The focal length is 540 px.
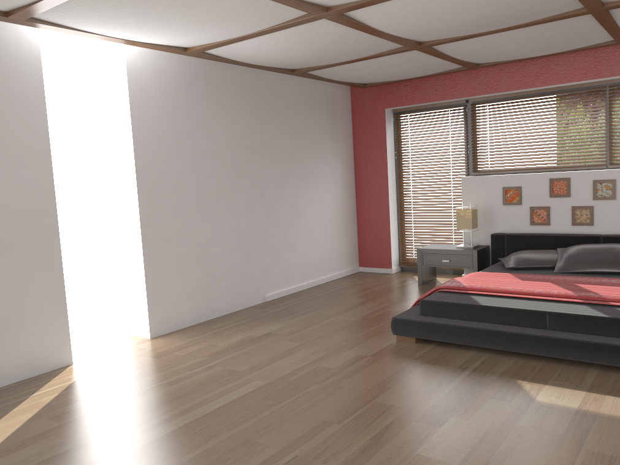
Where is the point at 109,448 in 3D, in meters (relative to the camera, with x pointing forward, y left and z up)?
(2.72, 1.00, -1.08)

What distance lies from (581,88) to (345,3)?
341 cm

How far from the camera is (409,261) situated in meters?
7.08

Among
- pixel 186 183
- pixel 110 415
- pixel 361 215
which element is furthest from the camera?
pixel 361 215

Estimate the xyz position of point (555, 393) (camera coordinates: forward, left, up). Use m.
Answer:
(3.07, -1.38, -0.91)

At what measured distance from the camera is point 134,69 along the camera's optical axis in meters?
4.49

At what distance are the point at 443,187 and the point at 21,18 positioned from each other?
4.84m

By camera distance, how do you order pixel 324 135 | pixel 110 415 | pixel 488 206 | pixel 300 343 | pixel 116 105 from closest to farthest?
1. pixel 110 415
2. pixel 300 343
3. pixel 116 105
4. pixel 488 206
5. pixel 324 135

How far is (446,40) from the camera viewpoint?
4.55 meters

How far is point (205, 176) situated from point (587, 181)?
3.79m

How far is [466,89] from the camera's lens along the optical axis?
6.20 m

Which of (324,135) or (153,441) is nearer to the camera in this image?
(153,441)

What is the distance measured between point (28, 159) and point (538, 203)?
190 inches

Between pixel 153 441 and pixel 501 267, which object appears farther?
pixel 501 267

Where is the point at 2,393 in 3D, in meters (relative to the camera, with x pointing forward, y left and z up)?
(3.56, 2.02, -1.06)

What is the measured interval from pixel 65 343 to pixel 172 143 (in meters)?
1.88

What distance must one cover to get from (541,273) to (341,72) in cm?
276

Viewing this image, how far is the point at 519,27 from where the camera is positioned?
4.26 metres

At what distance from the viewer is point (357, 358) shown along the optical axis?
3847mm

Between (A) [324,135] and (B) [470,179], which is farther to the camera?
(A) [324,135]

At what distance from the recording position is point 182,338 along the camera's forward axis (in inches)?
182

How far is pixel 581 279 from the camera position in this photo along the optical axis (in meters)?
4.42

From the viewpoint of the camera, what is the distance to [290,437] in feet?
8.96
